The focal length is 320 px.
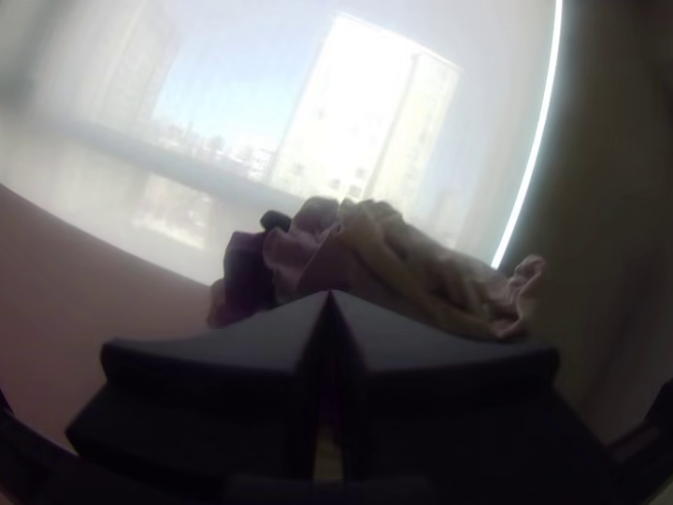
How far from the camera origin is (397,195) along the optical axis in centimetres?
69.8

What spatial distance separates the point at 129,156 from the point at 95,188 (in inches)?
4.62

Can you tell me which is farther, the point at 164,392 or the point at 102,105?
the point at 102,105

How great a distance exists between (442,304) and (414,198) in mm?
462

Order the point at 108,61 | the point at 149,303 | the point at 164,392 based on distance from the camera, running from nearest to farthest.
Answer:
the point at 164,392
the point at 149,303
the point at 108,61

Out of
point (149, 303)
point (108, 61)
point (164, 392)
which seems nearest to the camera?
point (164, 392)

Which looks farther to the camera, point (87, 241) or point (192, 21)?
point (192, 21)

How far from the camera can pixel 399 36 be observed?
604mm

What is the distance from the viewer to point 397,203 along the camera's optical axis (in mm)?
701

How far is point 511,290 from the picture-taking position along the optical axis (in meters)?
0.340

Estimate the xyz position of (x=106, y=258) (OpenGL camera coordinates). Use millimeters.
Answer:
(-390, -23, -445)

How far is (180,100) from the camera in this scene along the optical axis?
581 mm

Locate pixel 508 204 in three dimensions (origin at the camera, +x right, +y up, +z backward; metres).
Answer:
(0.445, 0.114, -0.742)

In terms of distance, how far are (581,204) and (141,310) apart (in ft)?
2.970

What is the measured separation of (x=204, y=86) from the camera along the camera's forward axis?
582mm

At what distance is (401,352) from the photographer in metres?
0.048

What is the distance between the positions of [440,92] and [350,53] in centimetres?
22.6

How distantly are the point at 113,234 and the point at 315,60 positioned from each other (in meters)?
0.572

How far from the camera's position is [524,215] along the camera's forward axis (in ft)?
2.449

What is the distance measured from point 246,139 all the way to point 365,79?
0.292m

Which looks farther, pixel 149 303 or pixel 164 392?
pixel 149 303

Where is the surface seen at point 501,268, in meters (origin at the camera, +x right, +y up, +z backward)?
(0.444, -0.054, -0.789)

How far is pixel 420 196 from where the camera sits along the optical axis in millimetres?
706
